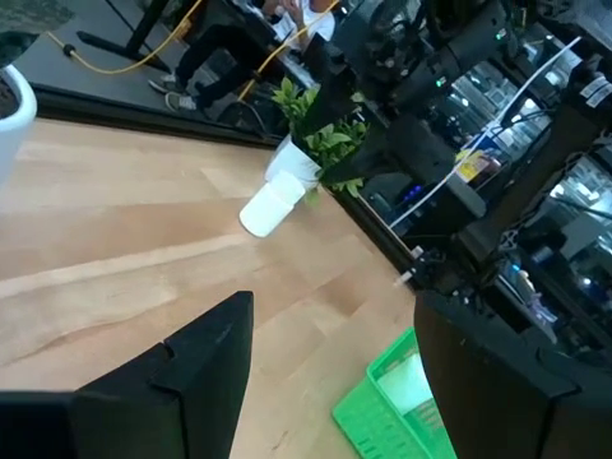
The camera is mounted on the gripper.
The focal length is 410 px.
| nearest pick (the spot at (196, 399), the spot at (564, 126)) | the spot at (196, 399) |
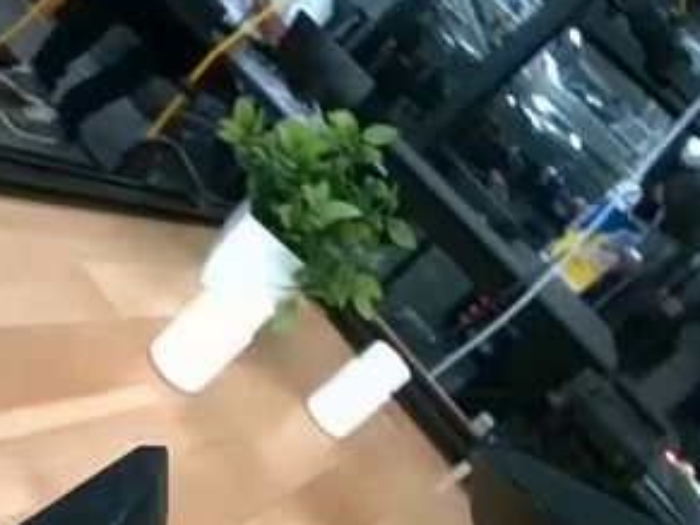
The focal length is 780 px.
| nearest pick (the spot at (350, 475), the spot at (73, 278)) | the spot at (73, 278) |
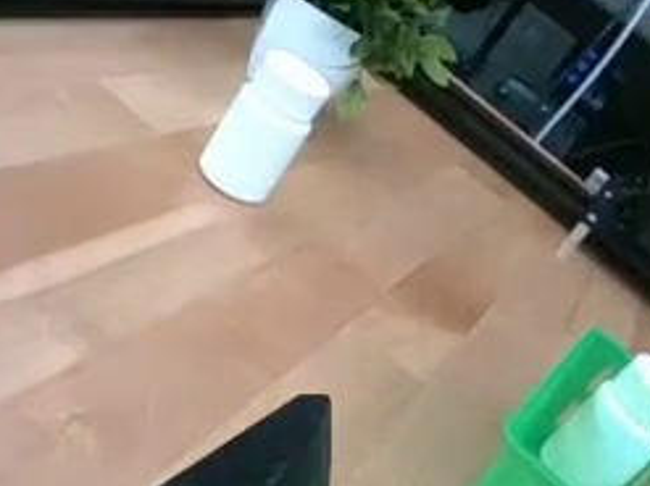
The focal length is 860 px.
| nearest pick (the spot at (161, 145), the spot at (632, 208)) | the spot at (161, 145) |
